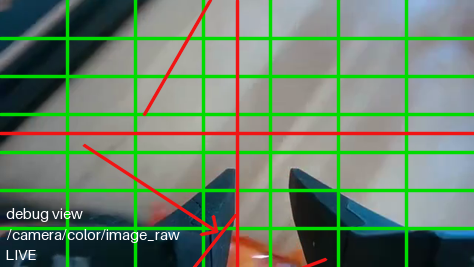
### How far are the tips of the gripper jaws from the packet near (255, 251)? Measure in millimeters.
approx. 94 mm

